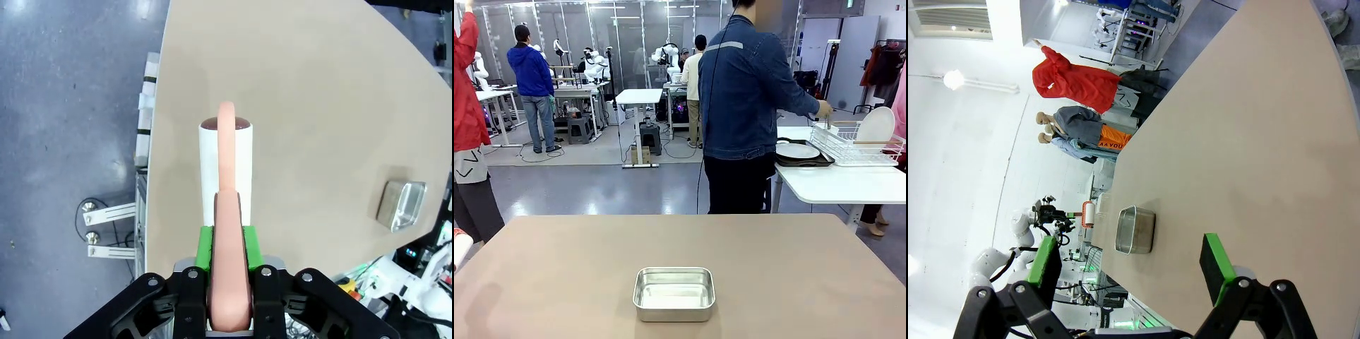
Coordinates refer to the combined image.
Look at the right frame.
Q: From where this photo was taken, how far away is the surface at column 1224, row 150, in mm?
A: 402 millimetres
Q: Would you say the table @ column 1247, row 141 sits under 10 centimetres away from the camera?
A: No
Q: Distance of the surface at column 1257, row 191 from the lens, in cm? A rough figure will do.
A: 30 centimetres
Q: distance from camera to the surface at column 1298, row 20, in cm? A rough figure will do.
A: 25 centimetres
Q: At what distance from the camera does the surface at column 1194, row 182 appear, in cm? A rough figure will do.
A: 48 centimetres
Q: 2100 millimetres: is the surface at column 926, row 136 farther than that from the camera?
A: Yes
